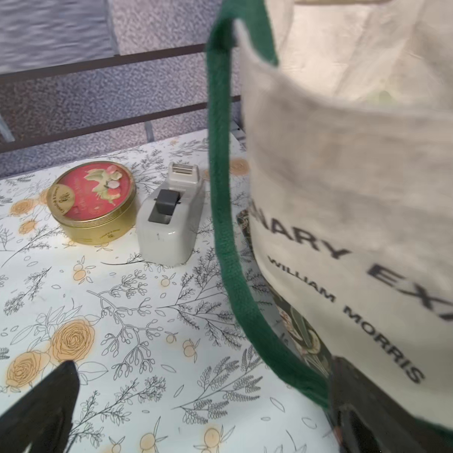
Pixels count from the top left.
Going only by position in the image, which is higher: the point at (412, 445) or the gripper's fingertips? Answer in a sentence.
In the image, the gripper's fingertips appear higher than the point at (412, 445).
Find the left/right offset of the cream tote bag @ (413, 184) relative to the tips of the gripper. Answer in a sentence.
For the fingers to line up with the cream tote bag, the hand should shift 5.2 centimeters to the right.
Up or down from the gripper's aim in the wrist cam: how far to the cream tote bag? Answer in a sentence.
Looking through the wrist camera, the vertical separation between the gripper's forward line and the cream tote bag is 6.9 centimeters up.
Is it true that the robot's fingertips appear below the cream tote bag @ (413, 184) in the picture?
Yes.
